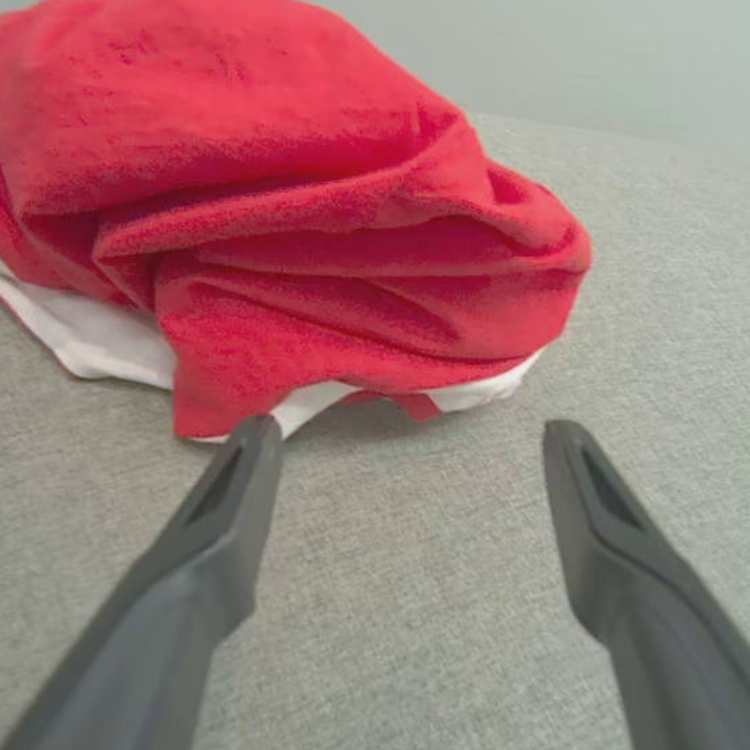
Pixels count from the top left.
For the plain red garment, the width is 89 mm.
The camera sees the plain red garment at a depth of 152 mm.
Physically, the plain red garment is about 138 mm in length.
